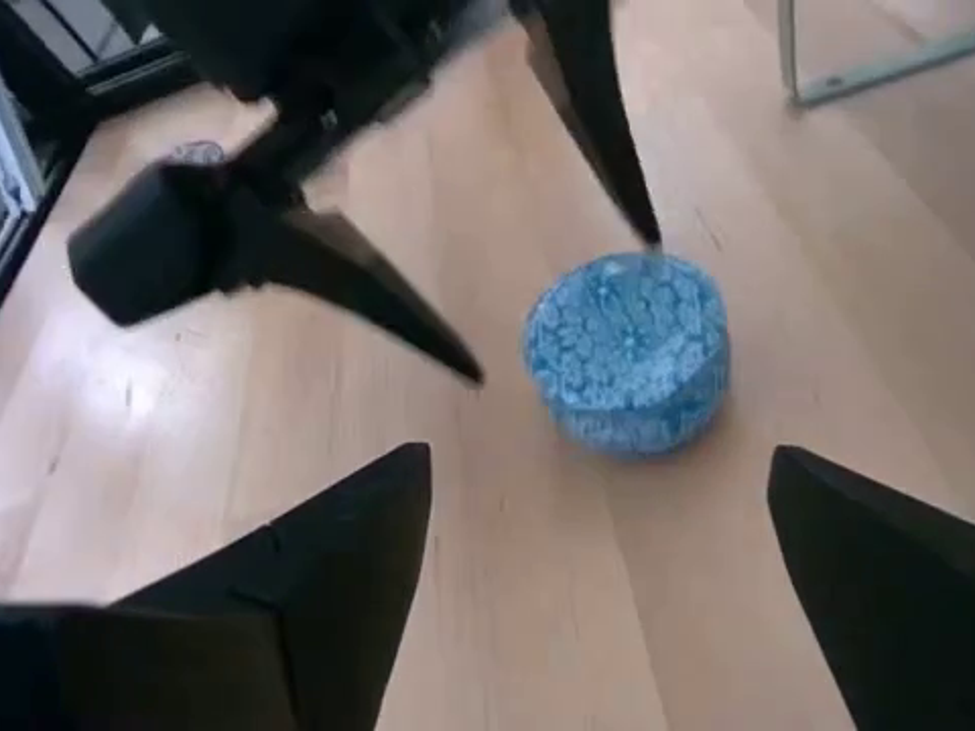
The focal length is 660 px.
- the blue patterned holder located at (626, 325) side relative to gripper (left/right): right
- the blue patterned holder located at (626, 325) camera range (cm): 19.7
